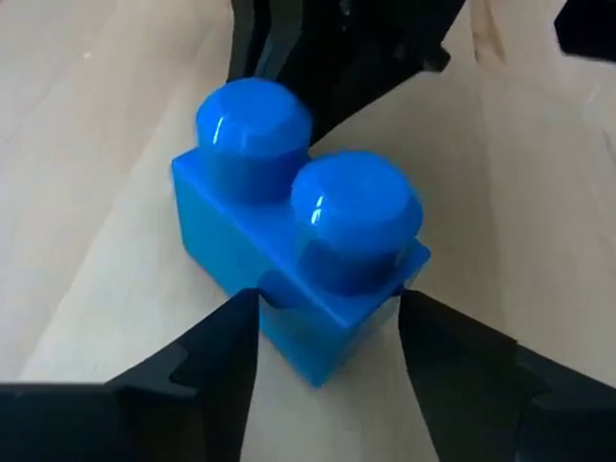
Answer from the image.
sensor-to-spot at pixel (544, 253) distance: 17 centimetres
sensor-to-spot at pixel (605, 132) distance: 23 centimetres
sensor-to-spot at pixel (143, 368) distance: 6 centimetres
sensor-to-spot at pixel (239, 329) distance: 8 centimetres
sensor-to-spot at pixel (454, 89) distance: 22 centimetres
sensor-to-spot at pixel (435, 116) distance: 20 centimetres
